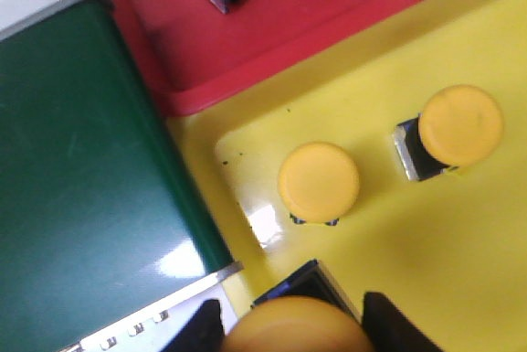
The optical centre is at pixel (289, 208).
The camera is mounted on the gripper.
**What is the 3D position of the yellow button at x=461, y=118 relative to the camera, given as x, y, z in inches with axes x right, y down, z forward?**
(3.1, -1.6, 8.1)

